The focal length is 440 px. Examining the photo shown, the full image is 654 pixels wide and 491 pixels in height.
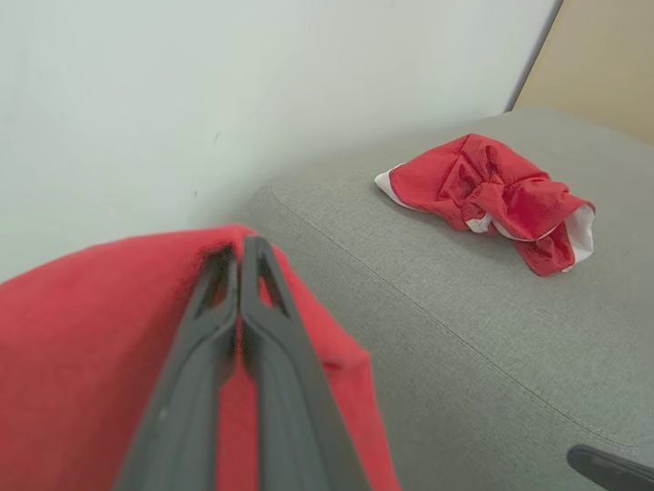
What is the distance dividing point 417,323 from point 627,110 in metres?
1.244

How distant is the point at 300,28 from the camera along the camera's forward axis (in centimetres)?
67.6

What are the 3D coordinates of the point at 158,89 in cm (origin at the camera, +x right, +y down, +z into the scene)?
(-21.5, -20.3, 53.5)

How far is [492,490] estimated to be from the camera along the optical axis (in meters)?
0.471

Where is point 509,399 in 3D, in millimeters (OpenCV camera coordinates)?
(172, 148, 466)

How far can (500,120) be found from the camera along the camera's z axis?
3.636ft

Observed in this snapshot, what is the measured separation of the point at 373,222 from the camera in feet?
1.921

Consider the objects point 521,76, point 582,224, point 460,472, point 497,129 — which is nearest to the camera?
point 460,472

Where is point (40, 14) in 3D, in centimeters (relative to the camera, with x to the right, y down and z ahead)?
(-28.2, -23.3, 38.4)

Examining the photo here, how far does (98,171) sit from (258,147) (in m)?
0.289

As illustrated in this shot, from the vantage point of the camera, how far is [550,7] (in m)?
1.415

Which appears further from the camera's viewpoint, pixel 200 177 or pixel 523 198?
pixel 200 177

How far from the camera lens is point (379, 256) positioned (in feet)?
1.808

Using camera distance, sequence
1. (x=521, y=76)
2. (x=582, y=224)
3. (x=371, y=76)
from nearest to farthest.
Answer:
(x=582, y=224) → (x=371, y=76) → (x=521, y=76)

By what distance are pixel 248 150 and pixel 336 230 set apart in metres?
0.251

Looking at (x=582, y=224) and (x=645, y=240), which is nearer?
(x=582, y=224)

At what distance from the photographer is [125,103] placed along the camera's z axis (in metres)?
0.508

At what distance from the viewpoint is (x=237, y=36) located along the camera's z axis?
592 mm

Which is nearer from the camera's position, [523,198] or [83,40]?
[83,40]

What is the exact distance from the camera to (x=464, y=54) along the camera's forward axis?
114.3 centimetres

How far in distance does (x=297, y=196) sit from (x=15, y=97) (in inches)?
14.29

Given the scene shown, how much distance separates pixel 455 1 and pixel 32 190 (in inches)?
36.05

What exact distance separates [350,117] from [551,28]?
0.891 m
